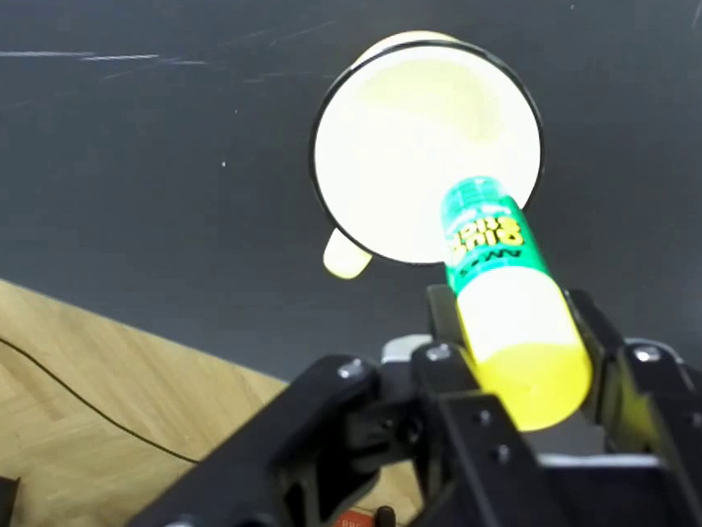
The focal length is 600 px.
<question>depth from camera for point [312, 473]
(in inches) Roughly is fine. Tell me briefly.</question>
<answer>In camera coordinates, point [312, 473] has a depth of 4 in.</answer>
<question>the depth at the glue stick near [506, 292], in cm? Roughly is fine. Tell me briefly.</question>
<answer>Along the camera's viewing axis, the glue stick near [506, 292] is 15 cm out.</answer>
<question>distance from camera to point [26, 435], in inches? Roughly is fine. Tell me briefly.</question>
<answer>The range from the camera to point [26, 435] is 57 in.</answer>
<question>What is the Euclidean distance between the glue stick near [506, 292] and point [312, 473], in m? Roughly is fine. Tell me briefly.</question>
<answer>From the glue stick near [506, 292] to point [312, 473] it is 0.08 m.</answer>
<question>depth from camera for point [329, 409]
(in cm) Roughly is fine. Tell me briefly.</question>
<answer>Point [329, 409] has a depth from the camera of 11 cm.</answer>
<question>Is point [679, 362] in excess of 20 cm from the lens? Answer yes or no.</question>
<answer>no</answer>
